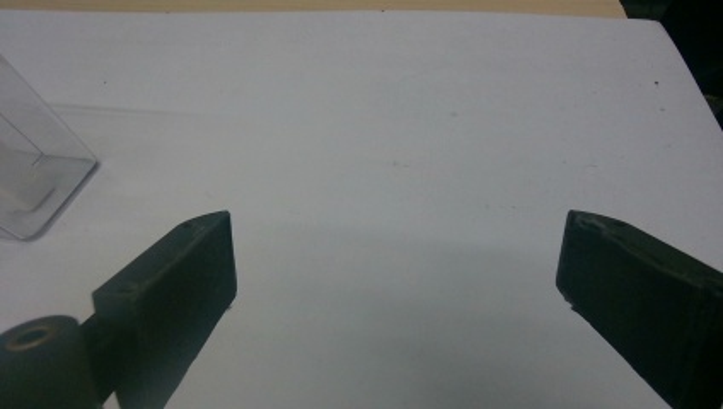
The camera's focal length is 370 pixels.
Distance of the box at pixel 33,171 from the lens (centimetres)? I'd estimate 22.0 centimetres.
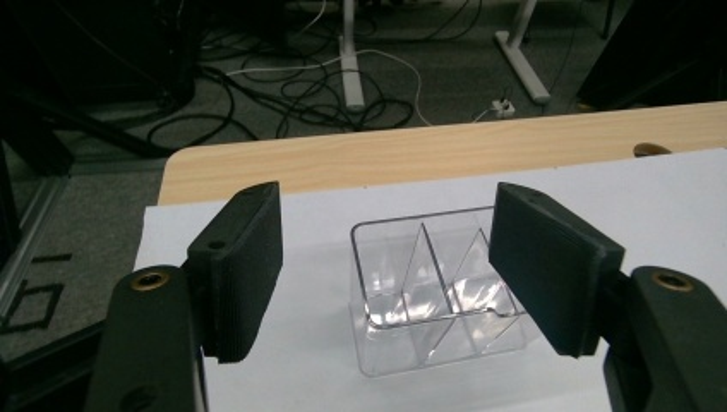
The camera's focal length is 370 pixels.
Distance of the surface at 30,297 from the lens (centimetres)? I'd estimate 92.5 centimetres.
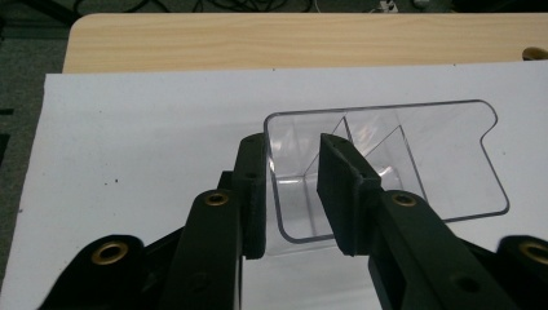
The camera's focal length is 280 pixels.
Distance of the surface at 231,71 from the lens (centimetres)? I'd estimate 27.0 centimetres.
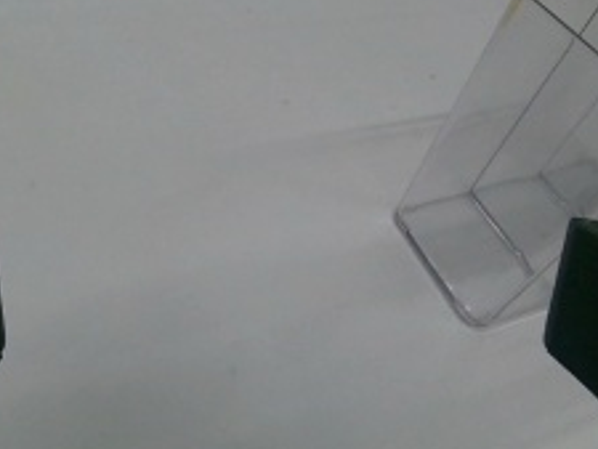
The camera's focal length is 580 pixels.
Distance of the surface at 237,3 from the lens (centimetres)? I'd estimate 32.5 centimetres.
